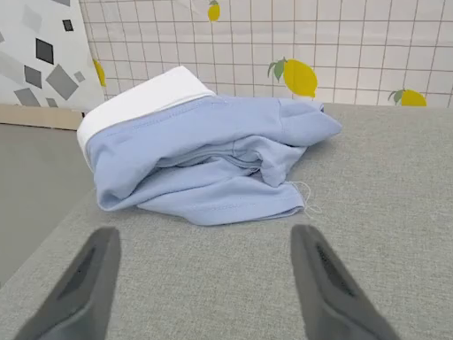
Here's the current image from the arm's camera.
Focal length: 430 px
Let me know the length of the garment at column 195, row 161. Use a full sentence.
The length of the garment at column 195, row 161 is about 0.190 m.
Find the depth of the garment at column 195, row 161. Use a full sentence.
The distance from the camera to the garment at column 195, row 161 is 0.389 m.
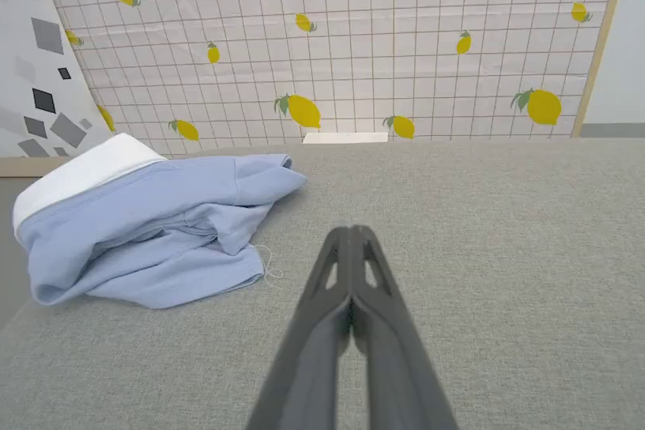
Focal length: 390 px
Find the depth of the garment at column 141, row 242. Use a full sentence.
The distance from the camera to the garment at column 141, row 242 is 0.307 m.
